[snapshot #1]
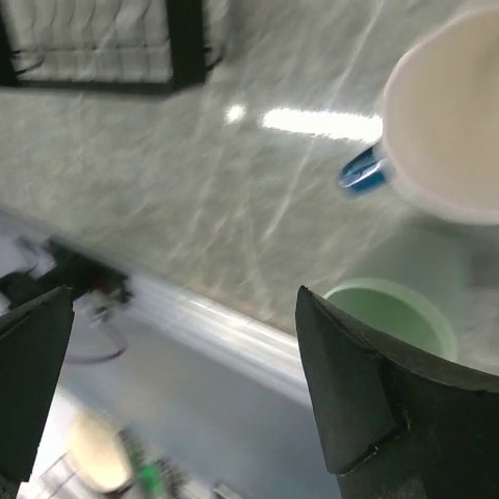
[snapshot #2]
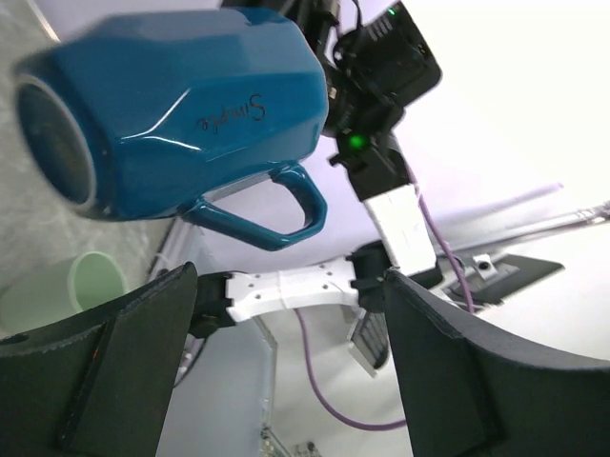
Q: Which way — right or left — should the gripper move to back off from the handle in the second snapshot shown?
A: right
